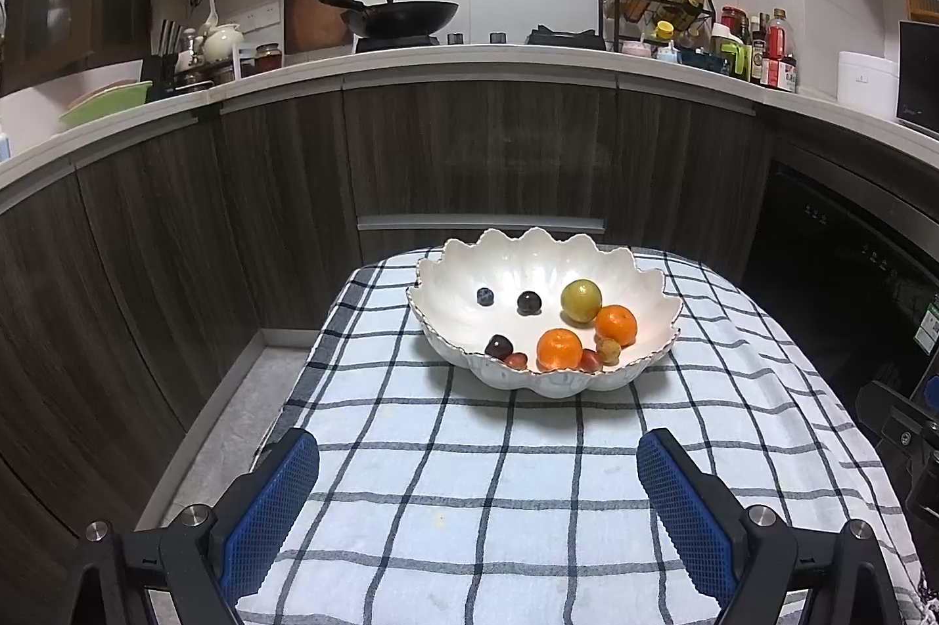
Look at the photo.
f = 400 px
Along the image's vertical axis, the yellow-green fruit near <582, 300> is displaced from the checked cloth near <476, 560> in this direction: up.
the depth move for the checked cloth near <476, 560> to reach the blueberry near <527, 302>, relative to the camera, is farther
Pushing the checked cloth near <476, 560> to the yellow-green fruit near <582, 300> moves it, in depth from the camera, farther
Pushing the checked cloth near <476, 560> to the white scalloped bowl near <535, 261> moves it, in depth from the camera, farther
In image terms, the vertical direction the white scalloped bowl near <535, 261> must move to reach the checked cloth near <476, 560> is down.
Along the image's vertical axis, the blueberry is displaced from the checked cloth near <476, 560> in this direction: up.
